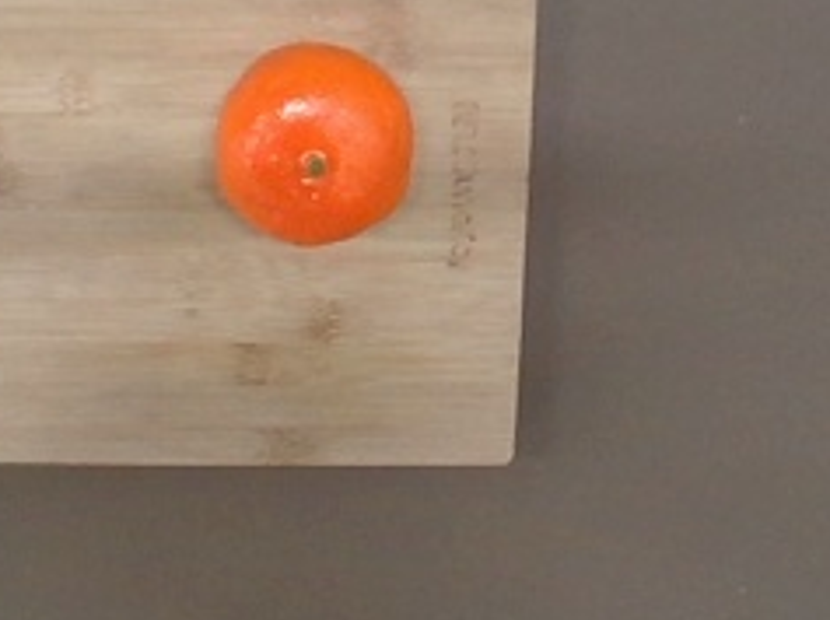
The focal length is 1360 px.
> Compared with the orange located at column 320, row 131, is the wooden cutting board located at column 131, row 327 further right or left in the photo?
Left.
> Does the orange located at column 320, row 131 measure less than 0.035 m in width? Yes or no?
No.
> in the photo, does the orange located at column 320, row 131 have to go down or up to get to the wooden cutting board located at column 131, row 327?
Down.
